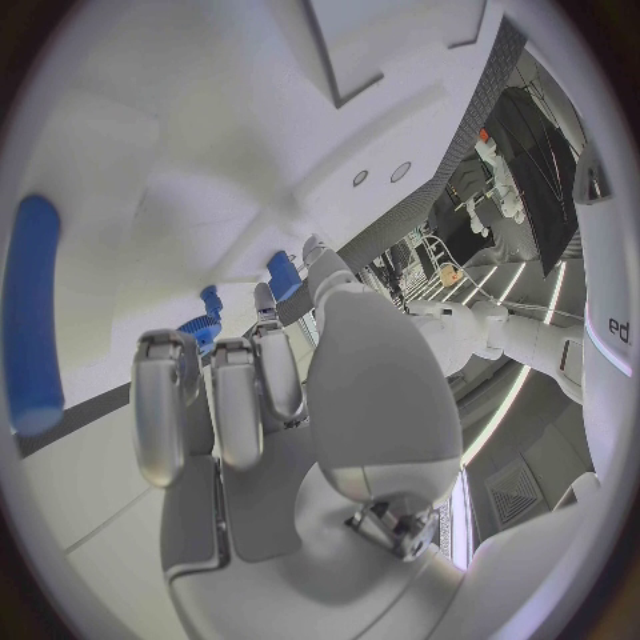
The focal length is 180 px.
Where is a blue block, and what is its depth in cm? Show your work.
Location: (286, 280)
Opposite edges: (273, 257), (290, 295)
Size in pixels = √((290 − 273)² + (295 − 257)²) = 42 px
True size ≈ 3.0 cm
Distance from the camera = focal length × true size ÷ size in pixels = 180 × 3.0 ÷ 42 = 12.9 cm
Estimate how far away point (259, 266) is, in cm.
14.8
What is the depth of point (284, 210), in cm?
10.7
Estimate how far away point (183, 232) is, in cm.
7.0
